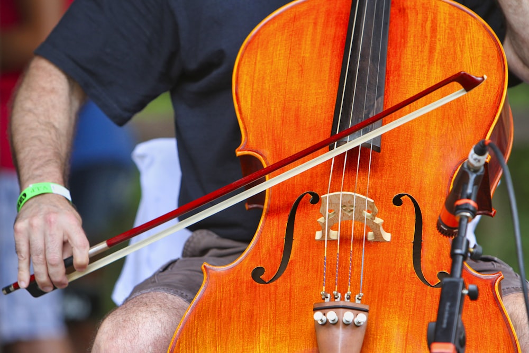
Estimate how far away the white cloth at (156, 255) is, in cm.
446.2
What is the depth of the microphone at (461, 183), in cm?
379.6
